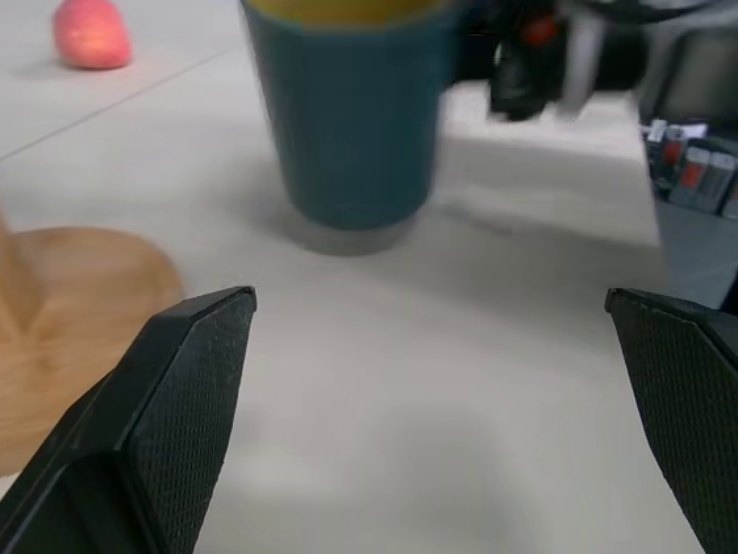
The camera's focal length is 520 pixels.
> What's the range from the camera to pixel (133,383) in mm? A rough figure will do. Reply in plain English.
Around 65 mm.
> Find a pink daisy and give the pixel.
This photo doesn't show any pink daisy.
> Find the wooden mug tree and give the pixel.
(44,334)
